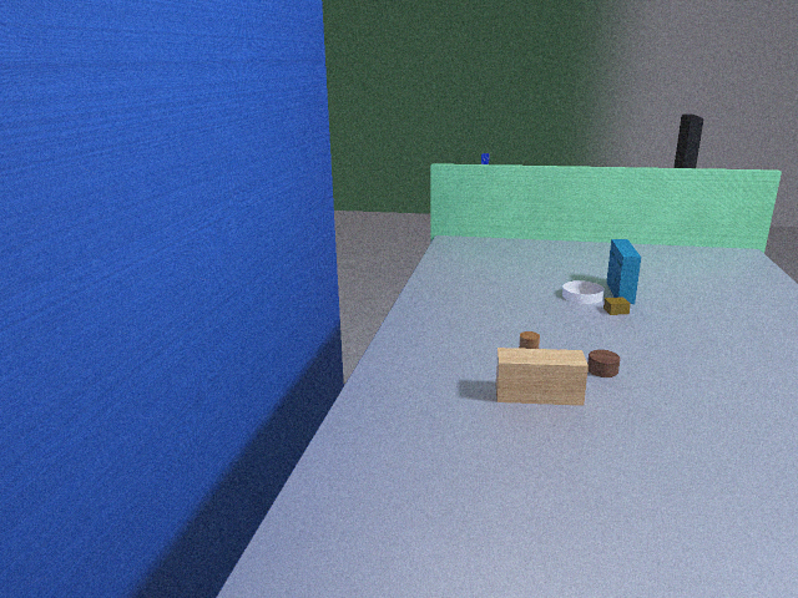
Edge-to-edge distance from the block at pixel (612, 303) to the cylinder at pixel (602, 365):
18.2 centimetres
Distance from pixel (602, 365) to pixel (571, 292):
27.5 centimetres
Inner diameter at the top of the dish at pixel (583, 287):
6.7 centimetres
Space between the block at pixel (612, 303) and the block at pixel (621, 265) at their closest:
1.8 centimetres
